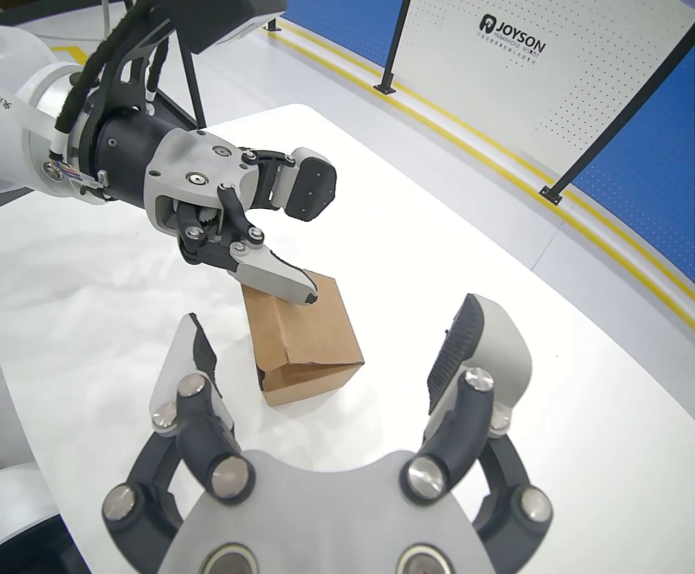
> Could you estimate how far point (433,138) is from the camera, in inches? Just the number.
72.6
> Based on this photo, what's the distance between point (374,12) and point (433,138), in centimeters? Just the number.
118.9
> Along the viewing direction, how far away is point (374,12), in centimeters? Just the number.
192.2
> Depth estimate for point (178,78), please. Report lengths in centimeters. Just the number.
166.7
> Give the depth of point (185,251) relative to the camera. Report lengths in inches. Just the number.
5.9
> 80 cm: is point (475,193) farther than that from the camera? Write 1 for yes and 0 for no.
1
